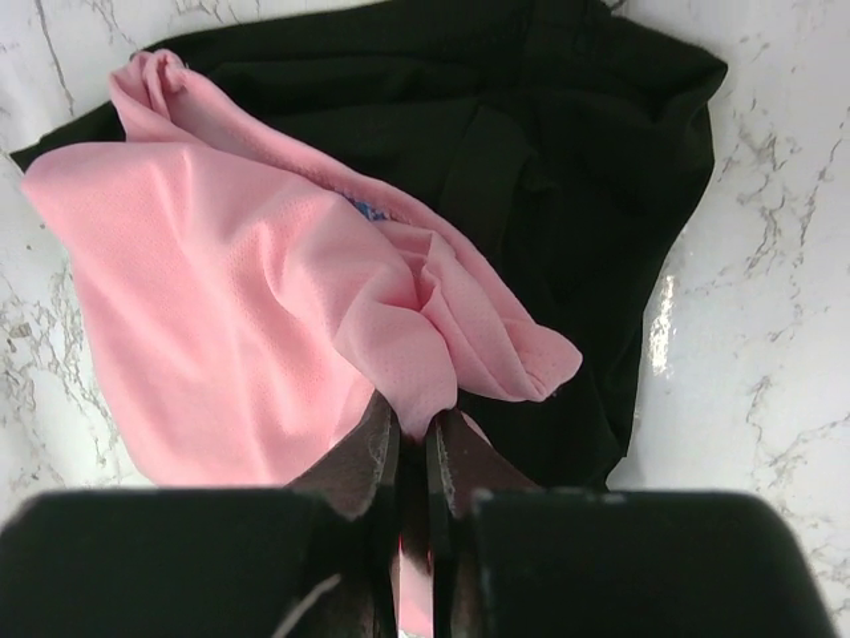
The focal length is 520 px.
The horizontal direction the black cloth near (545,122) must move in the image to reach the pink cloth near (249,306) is left.
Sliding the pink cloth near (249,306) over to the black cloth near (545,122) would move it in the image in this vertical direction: up.
